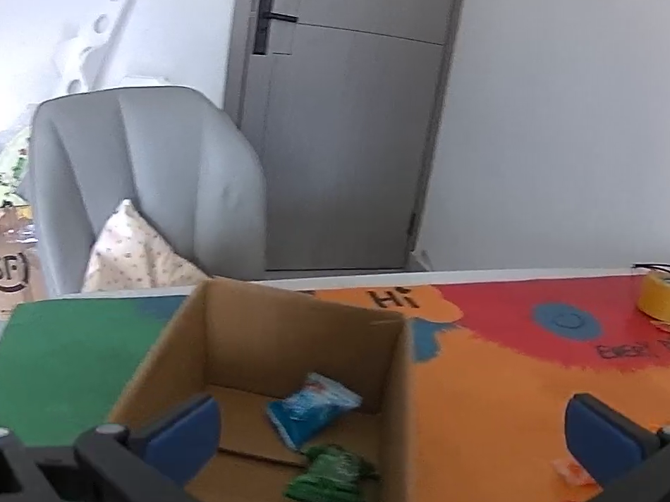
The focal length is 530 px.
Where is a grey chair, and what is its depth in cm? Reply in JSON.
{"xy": [147, 185], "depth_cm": 86.4}
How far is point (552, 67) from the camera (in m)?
1.476
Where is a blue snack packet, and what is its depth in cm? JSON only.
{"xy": [313, 408], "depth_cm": 36.9}
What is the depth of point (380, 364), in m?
0.392
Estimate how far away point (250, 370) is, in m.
0.400
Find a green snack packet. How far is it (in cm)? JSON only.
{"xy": [331, 481], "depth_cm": 31.1}
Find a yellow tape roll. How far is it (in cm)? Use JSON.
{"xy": [666, 295], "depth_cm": 67.3}
